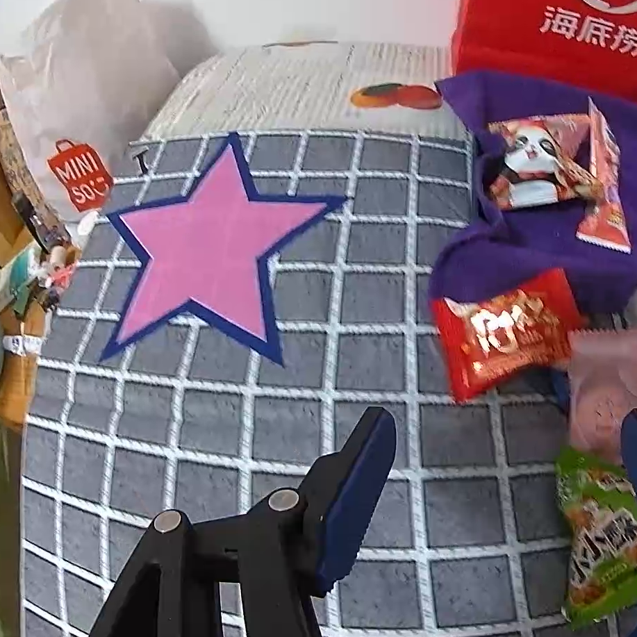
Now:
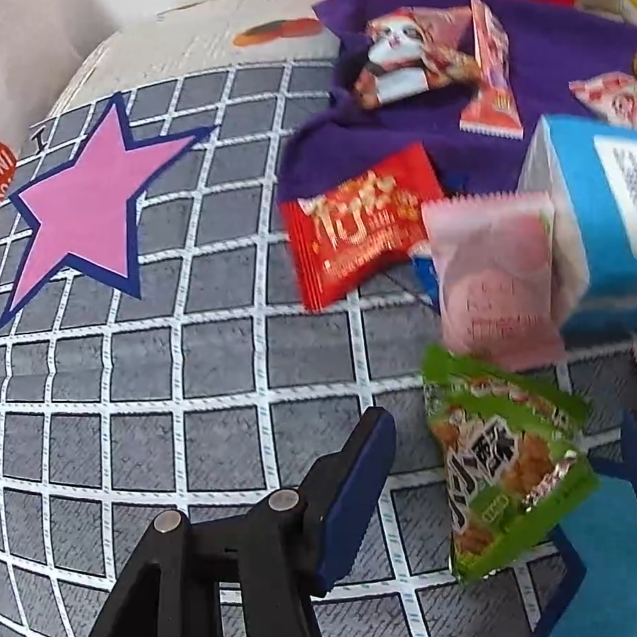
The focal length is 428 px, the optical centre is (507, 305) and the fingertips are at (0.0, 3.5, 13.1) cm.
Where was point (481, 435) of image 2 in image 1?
[611, 521]
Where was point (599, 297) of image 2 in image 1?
out of view
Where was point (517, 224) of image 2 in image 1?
out of view
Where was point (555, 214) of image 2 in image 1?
out of view
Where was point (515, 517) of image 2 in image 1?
[627, 579]
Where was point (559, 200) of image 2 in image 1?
out of view
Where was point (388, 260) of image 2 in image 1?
[529, 368]
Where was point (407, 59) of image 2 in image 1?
[542, 171]
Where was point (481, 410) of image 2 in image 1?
[610, 502]
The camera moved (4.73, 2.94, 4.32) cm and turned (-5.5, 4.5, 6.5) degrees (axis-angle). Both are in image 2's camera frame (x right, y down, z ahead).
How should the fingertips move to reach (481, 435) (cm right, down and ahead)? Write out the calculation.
Same point in image 1: (611, 521)
Lens distortion: too large to triangulate
Estimated depth ≈ 12.4 cm
Right of the camera = (x − centre x) × depth ÷ focal length = (481 − 507) × 12.4 ÷ 428 = -0.8 cm
Down from the camera = (y − centre y) × depth ÷ focal length = (435 − 305) × 12.4 ÷ 428 = 3.8 cm
Offset = (right, down, depth) − fingertips = (-0.8, 3.8, 12.4) − (0.0, 3.5, 13.1) = (-0.8, 0.3, -0.7) cm
Between the fingers? yes
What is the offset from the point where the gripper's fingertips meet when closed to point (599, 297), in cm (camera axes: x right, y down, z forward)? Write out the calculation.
Same point in image 1: out of view, so can't triangulate
Estimated depth ≈ 15.9 cm
Right of the camera = (x − centre x) × depth ÷ focal length = (599 − 507) × 15.9 ÷ 428 = 3.4 cm
Down from the camera = (y − centre y) × depth ÷ focal length = (297 − 305) × 15.9 ÷ 428 = -0.3 cm
Offset = (right, down, depth) − fingertips = (3.4, -0.3, 15.9) − (0.0, 3.5, 13.1) = (3.4, -3.8, 2.8) cm
Between the fingers? no
